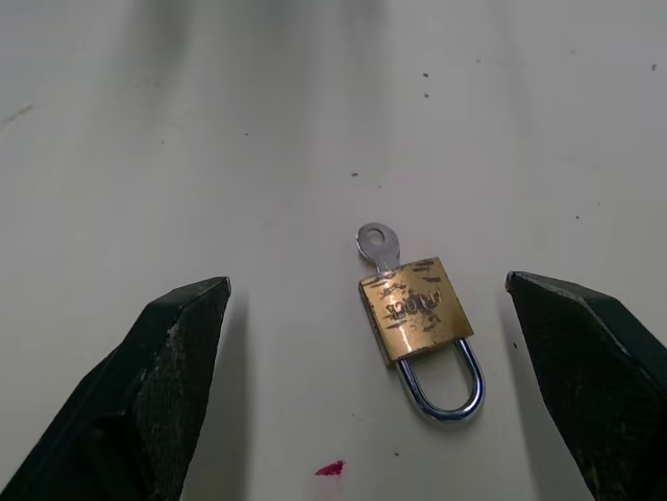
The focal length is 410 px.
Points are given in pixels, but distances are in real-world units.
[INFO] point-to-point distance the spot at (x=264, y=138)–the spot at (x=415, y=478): 0.111 metres
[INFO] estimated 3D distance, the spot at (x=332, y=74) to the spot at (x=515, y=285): 0.106 metres
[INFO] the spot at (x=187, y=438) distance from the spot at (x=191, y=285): 0.032 metres
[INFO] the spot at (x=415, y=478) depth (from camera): 0.095 metres
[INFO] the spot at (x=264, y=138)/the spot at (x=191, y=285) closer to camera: The spot at (x=191, y=285)
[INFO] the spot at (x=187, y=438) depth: 0.075 metres
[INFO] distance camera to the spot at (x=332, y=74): 0.156 metres
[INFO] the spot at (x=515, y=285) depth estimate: 0.093 metres
